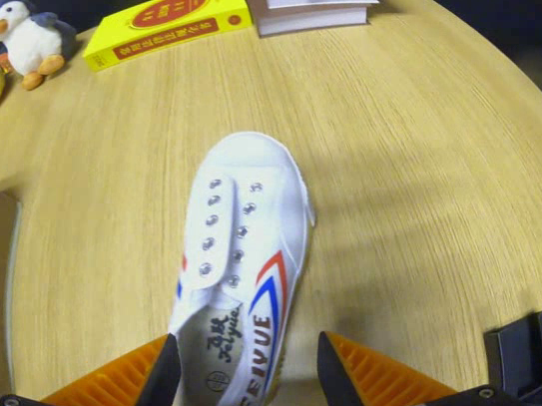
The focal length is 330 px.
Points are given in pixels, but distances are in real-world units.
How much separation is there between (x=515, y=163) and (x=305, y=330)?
10.13 inches

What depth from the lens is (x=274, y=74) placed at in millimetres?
352

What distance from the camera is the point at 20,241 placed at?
29.0 centimetres

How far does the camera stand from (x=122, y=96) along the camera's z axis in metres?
0.382

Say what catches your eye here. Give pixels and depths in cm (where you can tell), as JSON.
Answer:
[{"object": "yellow book", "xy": [168, 22], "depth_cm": 40.0}, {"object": "black clamp", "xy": [521, 353]}, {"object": "white canvas shoe", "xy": [244, 275], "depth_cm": 19.0}, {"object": "wooden table", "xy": [411, 166], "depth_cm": 26.3}, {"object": "penguin plush", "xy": [28, 41], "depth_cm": 39.5}]

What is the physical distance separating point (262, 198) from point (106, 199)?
0.582ft

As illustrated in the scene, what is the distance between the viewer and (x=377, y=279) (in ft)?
0.726

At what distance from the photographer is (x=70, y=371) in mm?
211

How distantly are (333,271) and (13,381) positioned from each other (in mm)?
343

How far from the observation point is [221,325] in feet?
0.573

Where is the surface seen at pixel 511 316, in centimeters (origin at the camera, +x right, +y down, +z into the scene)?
(18.6, 9.6, 18.5)

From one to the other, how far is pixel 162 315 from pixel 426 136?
290mm

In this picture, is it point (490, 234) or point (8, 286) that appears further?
point (8, 286)

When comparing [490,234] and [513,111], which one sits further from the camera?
[513,111]

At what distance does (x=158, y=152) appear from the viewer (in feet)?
1.039

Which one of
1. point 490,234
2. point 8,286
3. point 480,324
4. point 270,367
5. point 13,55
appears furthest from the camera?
point 13,55

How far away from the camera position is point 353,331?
206 millimetres

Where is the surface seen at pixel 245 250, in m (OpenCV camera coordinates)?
(-0.016, 0.034, 0.198)
